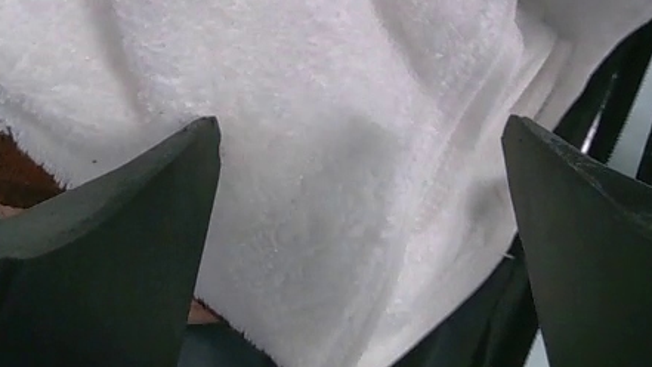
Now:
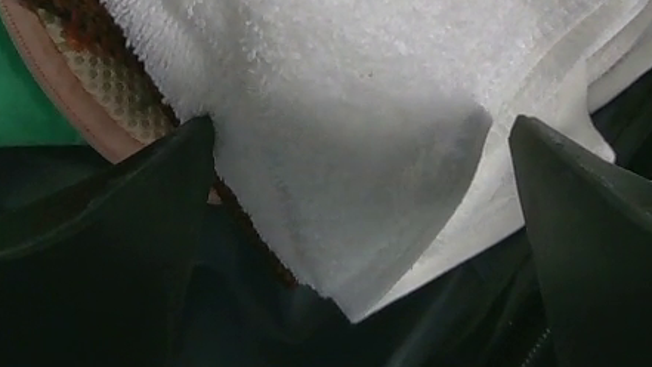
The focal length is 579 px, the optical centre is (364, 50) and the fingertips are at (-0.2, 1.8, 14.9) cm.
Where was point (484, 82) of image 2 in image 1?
[402, 170]
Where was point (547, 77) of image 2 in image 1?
[462, 149]
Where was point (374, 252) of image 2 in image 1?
[332, 342]
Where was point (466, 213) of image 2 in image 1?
[427, 279]
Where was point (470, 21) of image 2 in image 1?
[377, 124]
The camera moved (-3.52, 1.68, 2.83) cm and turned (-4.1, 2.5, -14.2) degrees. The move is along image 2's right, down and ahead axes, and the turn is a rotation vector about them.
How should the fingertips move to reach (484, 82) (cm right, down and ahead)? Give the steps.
Same point in image 1: (402, 170)
Lens distortion: small
Corrected for the turn = (402, 170) rotated by (4.1, -2.5, 14.2) degrees = (352, 130)
Parallax in x = 352 − 484 = -132 px
Pixels from centre = 352 − 364 = -12 px
Depth = (focal length × move right − pixels from centre × move ahead) / parallax = (579 × (-3.52) − (-12) × 2.83) / (-132) = (-2038.08 − (-33.96)) / (-132) = -2004.12 / (-132) = 15.2 cm
Right of the camera = (x − centre x) × depth / focal length = (484 − 364) × 15.2 / 579 = 3.2 cm
Down from the camera = (y − centre y) × depth / focal length = (82 − 50) × 15.2 / 579 = 0.8 cm
From the fingertips = (right, down, depth) − fingertips = (3.2, 0.8, 15.2) − (-0.2, 1.8, 14.9) = (3.4, -1.0, 0.3) cm
Between the fingers? maybe
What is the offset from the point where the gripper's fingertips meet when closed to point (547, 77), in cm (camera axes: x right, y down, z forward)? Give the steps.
Same point in image 1: (462, 149)
Lens distortion: small
Corrected for the turn = (462, 149) rotated by (4.1, -2.5, 14.2) degrees = (414, 124)
Parallax in x = 414 − 547 = -133 px
Pixels from centre = 414 − 364 = 50 px
Depth = (focal length × move right − pixels from centre × move ahead) / parallax = (579 × (-3.52) − 50 × 2.83) / (-133) = (-2038.08 − 141.5) / (-133) = -2179.58 / (-133) = 16.4 cm
Right of the camera = (x − centre x) × depth / focal length = (547 − 364) × 16.4 / 579 = 5.2 cm
Down from the camera = (y − centre y) × depth / focal length = (77 − 50) × 16.4 / 579 = 0.8 cm
From the fingertips = (right, down, depth) − fingertips = (5.2, 0.8, 16.4) − (-0.2, 1.8, 14.9) = (5.4, -1.0, 1.5) cm
Between the fingers? no
